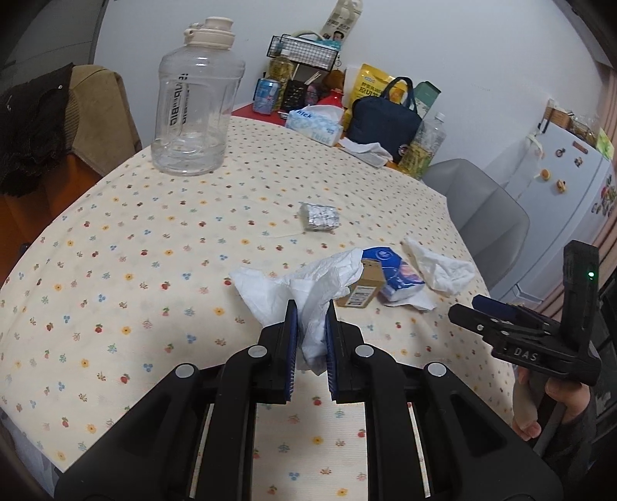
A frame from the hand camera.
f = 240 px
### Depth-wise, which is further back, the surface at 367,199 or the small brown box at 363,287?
surface at 367,199

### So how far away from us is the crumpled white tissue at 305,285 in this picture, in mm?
122

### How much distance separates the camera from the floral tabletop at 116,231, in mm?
186

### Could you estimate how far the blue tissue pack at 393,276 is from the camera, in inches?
9.4

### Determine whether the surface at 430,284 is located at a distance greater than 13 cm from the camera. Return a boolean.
True

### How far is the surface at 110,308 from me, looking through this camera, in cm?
13.7

